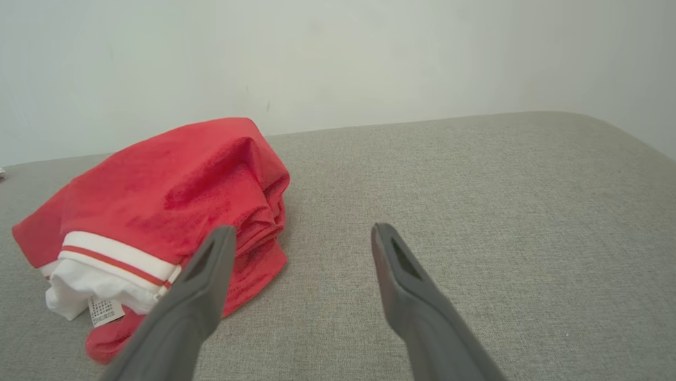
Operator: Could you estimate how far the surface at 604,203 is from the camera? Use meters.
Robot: 0.293
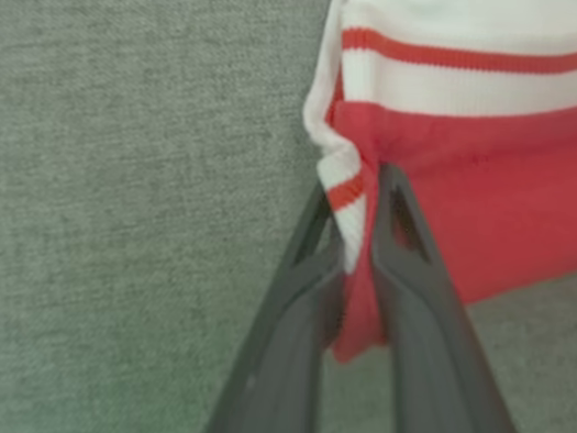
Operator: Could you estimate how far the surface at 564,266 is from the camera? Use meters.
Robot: 0.108
